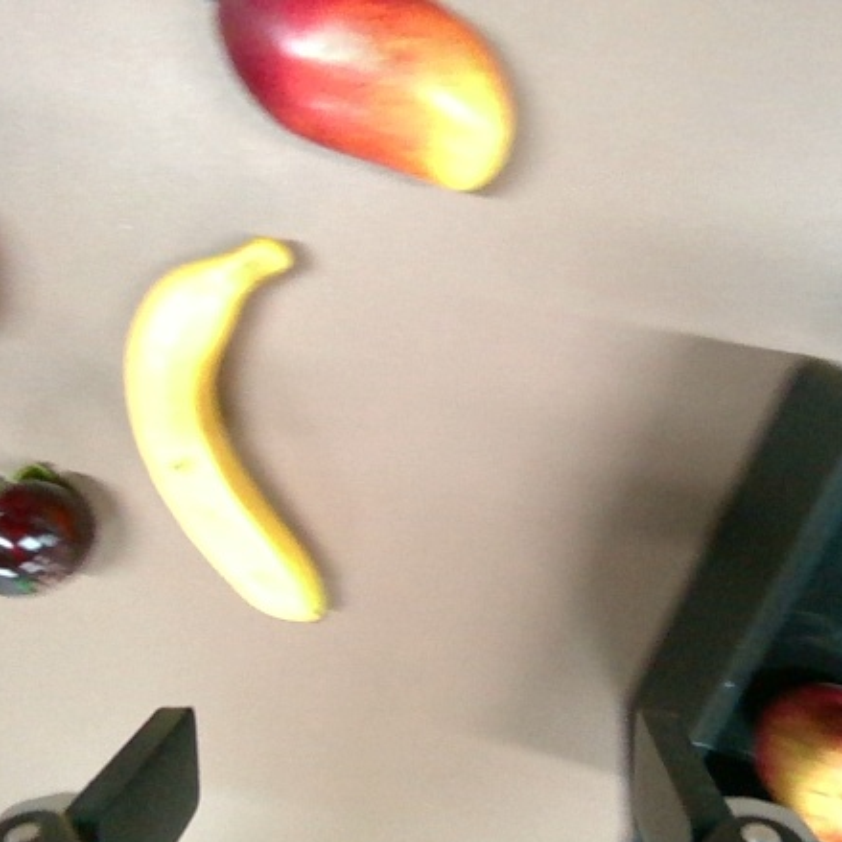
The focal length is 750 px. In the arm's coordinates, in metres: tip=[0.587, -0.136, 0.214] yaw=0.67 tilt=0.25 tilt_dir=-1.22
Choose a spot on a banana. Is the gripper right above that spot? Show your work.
Banana: pixel (190, 311)
Where the gripper would land: (476, 451)
Offset right in the picture ≈ -0.125 m
Offset up in the picture ≈ 0.075 m
Picture right, in the arm's axes = (cos(yaw), sin(yaw)) = (cos(0.67), sin(0.67)) = (0.784, 0.621)
Picture up, in the arm's axes = (-sin(yaw), cos(yaw)) = (-0.621, 0.784)
Move = offset right · picture right + offset up · picture up = -0.125 · (0.784, 0.621) + 0.075 · (-0.621, 0.784) = (-0.145, -0.019) m
New position = tip + move = (0.587, -0.136) + (-0.145, -0.019) = (0.442, -0.155) m
Distance to move = √((-0.145)² + (-0.019)²) = 0.146 m
Lined up (within 0.02 m)? 0.146 ≥ 0.02, so no
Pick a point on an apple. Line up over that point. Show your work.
Apple: pixel (837, 758)
Where the gripper would land: (476, 451)
Offset right in the picture ≈ 0.169 m
Offset up in the picture ≈ -0.130 m
Picture right, in the arm's axes = (cos(yaw), sin(yaw)) = (cos(0.67), sin(0.67)) = (0.784, 0.621)
Picture up, in the arm's axes = (-sin(yaw), cos(yaw)) = (-0.621, 0.784)
Move = offset right · picture right + offset up · picture up = 0.169 · (0.784, 0.621) + (-0.130) · (-0.621, 0.784) = (0.213, 0.003) m
New position = tip + move = (0.587, -0.136) + (0.213, 0.003) = (0.800, -0.133) m
Distance to move = √(0.213² + 0.003²) = 0.213 m
Already lined up (within 0.02 m)? 0.213 ≥ 0.02, so no
